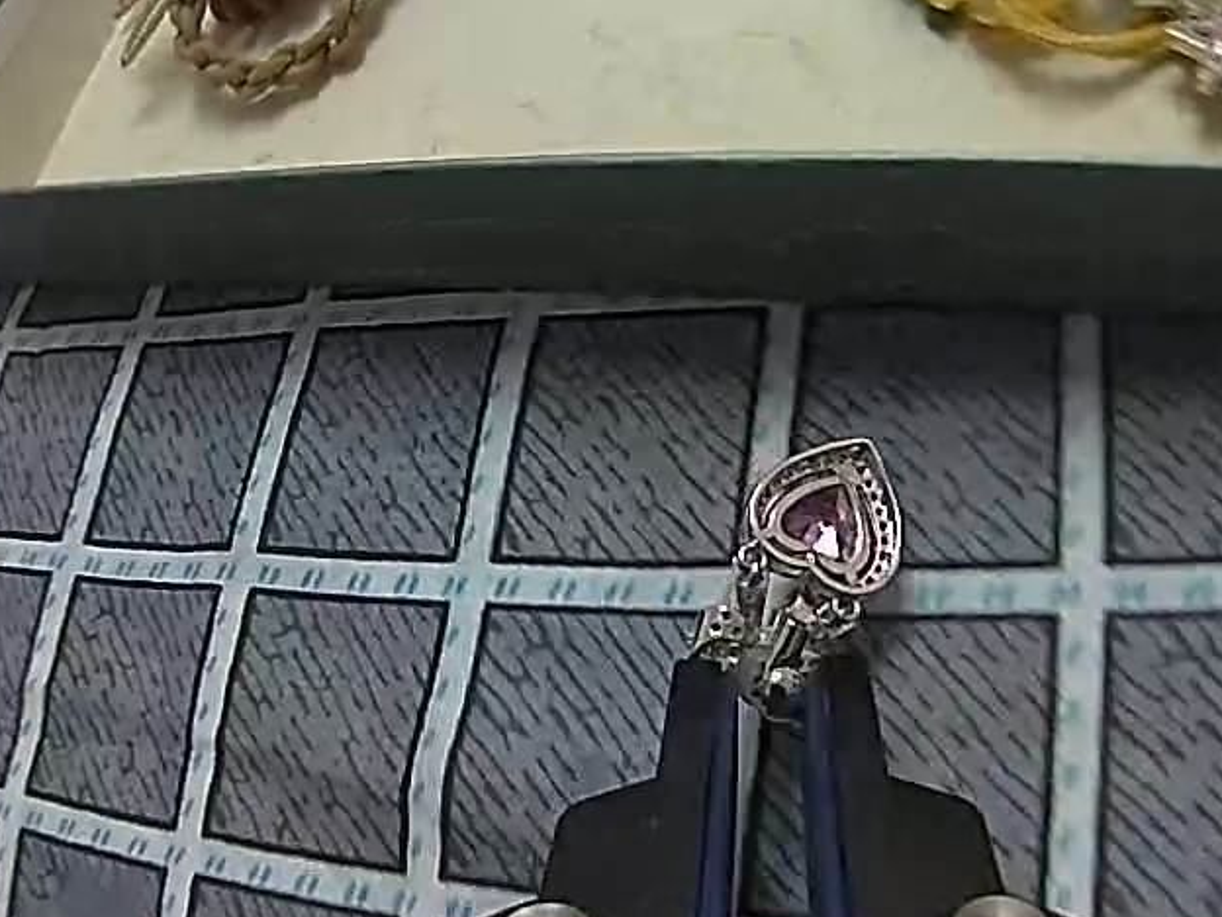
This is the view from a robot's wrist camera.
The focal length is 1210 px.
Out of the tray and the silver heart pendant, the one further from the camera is the tray.
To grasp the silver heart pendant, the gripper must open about 18 millimetres.
